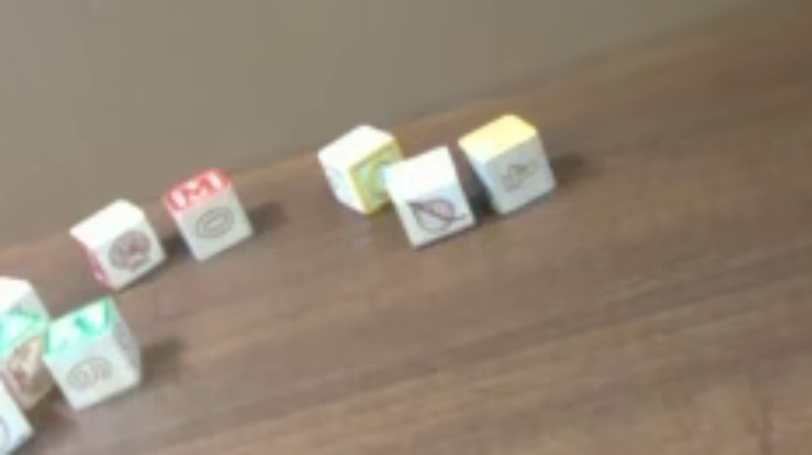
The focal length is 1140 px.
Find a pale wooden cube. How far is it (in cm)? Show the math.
Pixel: (505, 152)
Opposite edges: (491, 122), (530, 201)
Apparent size = sqrt((530 - 491)^2 + (201 - 122)^2) = 88 px
Physical size ≈ 4.0 cm
Distance = focal length * physical size / apparent size = 1140 * 4.0 / 88 = 51.8 cm
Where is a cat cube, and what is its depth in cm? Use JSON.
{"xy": [204, 201], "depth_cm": 56.0}
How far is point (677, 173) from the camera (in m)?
0.511
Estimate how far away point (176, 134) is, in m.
0.639
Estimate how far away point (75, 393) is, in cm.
47.5
